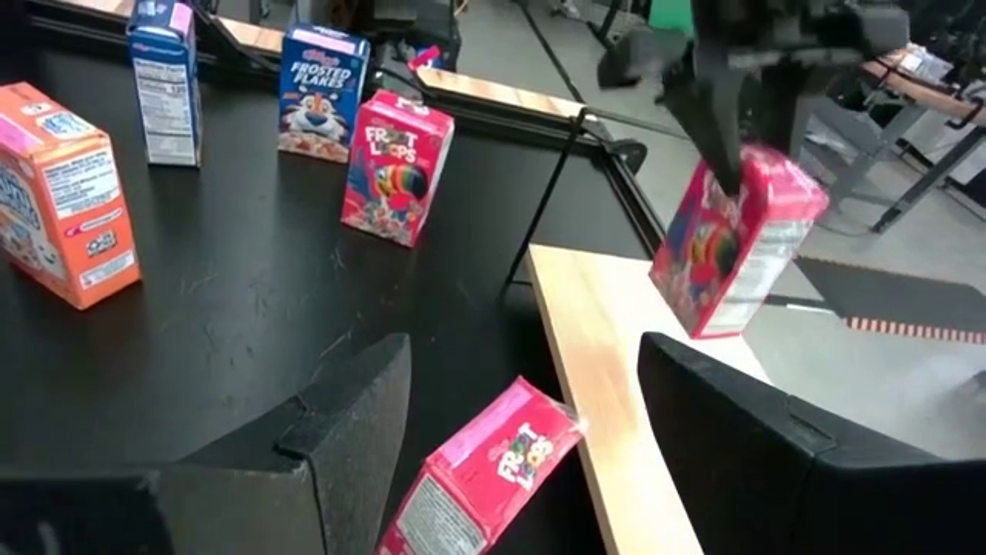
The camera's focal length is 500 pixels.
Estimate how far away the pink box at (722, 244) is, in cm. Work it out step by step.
True size ≈ 13.6 cm
Opposite edges: (676, 313), (782, 156)
Apparent size = √((782 - 676)² + (313 - 156)²) = 189 px
Distance = focal length · true size / apparent size = 500 · 13.6 / 189 = 36.0 cm
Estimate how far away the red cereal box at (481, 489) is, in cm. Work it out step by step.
True size ≈ 4.0 cm
Opposite edges: (436, 452), (513, 515)
Apparent size = √((513 - 436)² + (515 - 452)²) = 99 px
Distance = focal length · true size / apparent size = 500 · 4.0 / 99 = 20.2 cm
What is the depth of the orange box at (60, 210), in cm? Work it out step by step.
True size ≈ 13.4 cm
Opposite edges: (37, 92), (80, 308)
Apparent size = √((80 - 37)² + (308 - 92)²) = 220 px
Distance = focal length · true size / apparent size = 500 · 13.4 / 220 = 30.5 cm
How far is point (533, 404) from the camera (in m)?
0.238
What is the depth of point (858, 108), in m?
3.204
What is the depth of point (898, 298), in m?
2.627
